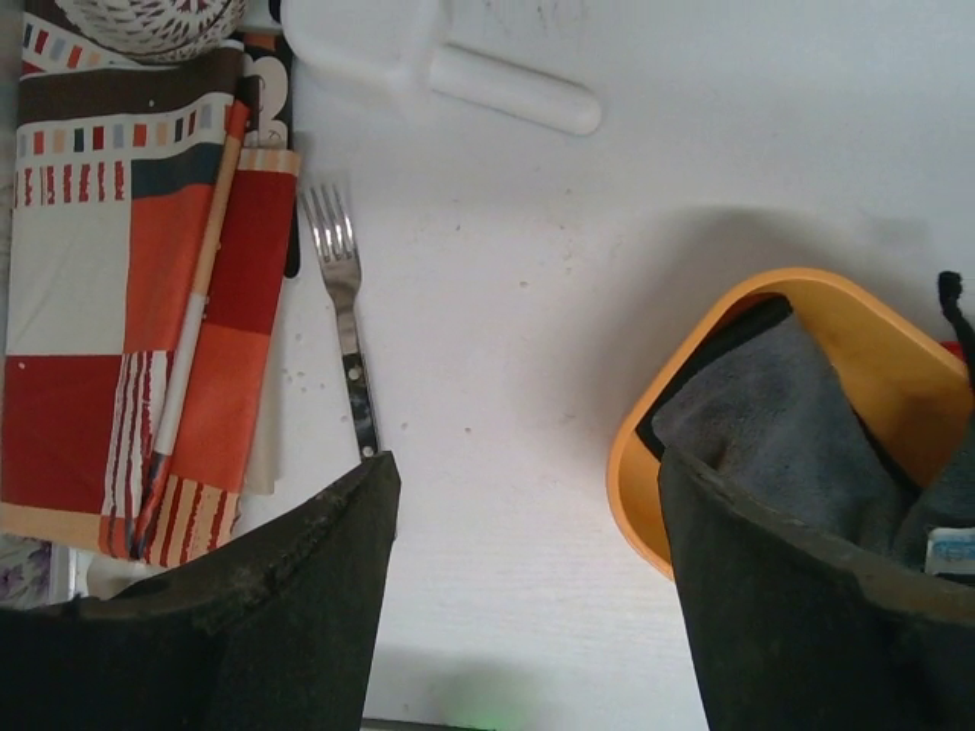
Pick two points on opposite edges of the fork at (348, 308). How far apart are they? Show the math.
Real size ≈ 14.4 cm
Opposite edges: (319, 185), (374, 417)
Size in the image = sqrt((374 - 319)^2 + (417 - 185)^2) = 238 px
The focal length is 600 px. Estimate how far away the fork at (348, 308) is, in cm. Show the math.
Distance = focal length * real size / size in the image = 600 * 14.4 / 238 = 36.3 cm
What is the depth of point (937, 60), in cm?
33.4
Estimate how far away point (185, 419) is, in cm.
34.4
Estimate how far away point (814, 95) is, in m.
0.339
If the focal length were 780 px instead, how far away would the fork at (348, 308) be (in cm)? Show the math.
Distance = focal length * real size / size in the image = 780 * 14.4 / 238 = 47.2 cm
